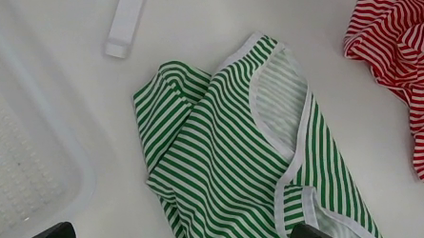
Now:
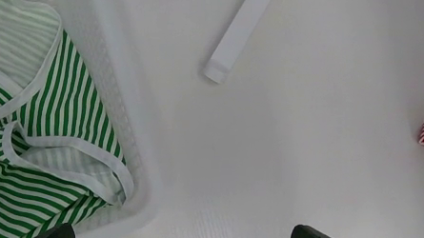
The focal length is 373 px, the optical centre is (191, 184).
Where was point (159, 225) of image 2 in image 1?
[117, 212]
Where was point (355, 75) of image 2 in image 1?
[263, 13]
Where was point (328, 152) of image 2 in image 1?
[259, 93]
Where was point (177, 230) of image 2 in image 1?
[136, 212]
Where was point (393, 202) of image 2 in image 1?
[338, 120]
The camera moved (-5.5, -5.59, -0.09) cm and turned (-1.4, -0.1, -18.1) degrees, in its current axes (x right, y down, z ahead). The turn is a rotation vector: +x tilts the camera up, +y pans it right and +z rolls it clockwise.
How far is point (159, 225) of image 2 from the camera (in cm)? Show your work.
Match in image 1: (117, 212)
Lens distortion: small
With the camera's turn undone = (117, 212) rotated by (1.4, 0.1, 18.1) degrees = (114, 179)
Shift in y = 179 - 225 = -46 px
Pixels from centre = 179 - 184 = -5 px
Depth = (focal length × move down - pixels from centre × move ahead) / shift = (373 × (-5.59) - (-5) × (-0.09)) / (-46) = (-2085.07 - 0.45) / (-46) = -2085.52 / (-46) = 45.3 cm
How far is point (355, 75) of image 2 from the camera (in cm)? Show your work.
Match in image 1: (263, 13)
Lens distortion: small
With the camera's turn undone = (263, 13) rotated by (1.4, 0.1, 18.1) degrees = (316, 33)
Shift in y = 33 - 75 = -42 px
Pixels from centre = 33 - 184 = -151 px
Depth = (focal length × move down - pixels from centre × move ahead) / shift = (373 × (-5.59) - (-151) × (-0.09)) / (-42) = (-2085.07 - 13.59) / (-42) = -2098.66 / (-42) = 50.0 cm
